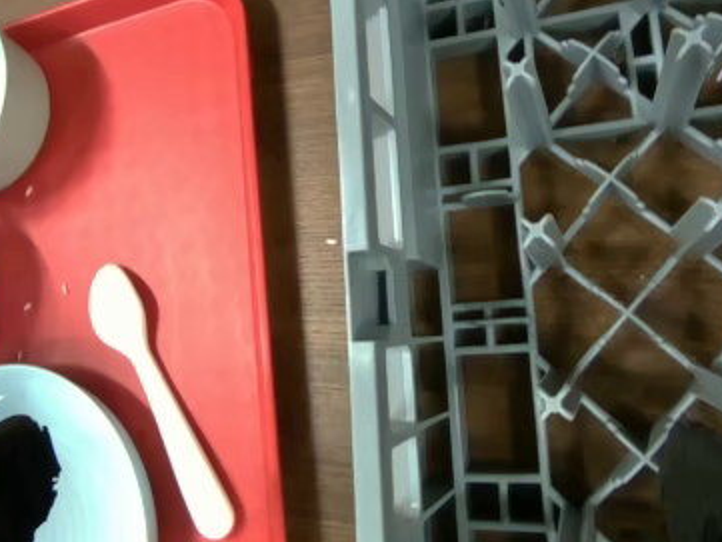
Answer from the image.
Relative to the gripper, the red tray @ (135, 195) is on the left.
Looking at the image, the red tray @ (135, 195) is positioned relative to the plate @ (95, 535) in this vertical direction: up.
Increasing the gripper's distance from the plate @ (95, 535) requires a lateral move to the right.
